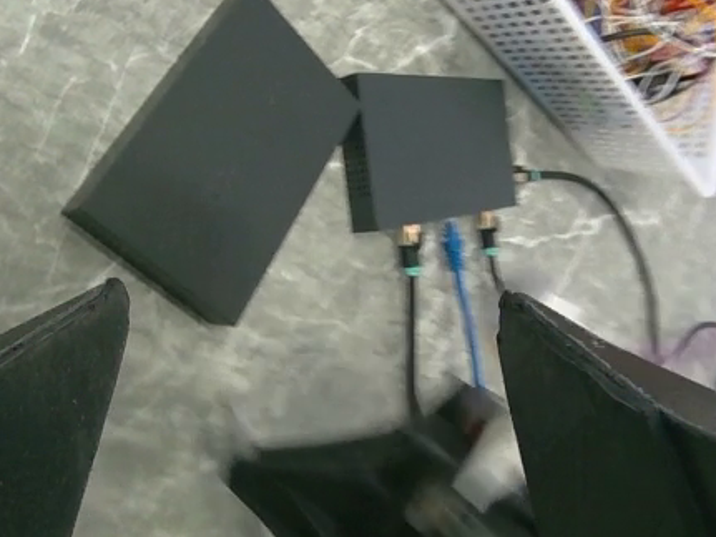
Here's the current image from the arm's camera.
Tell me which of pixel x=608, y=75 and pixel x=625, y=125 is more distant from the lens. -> I think pixel x=625, y=125.
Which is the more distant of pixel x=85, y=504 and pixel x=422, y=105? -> My answer is pixel x=422, y=105.
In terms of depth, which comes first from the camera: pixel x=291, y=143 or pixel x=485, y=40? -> Pixel x=291, y=143 is in front.
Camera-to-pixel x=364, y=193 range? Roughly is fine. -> Its depth is about 16 in.
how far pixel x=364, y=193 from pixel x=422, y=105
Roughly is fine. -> My estimate is 3 in.
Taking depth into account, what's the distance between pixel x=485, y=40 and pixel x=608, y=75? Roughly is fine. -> I get 4 in.
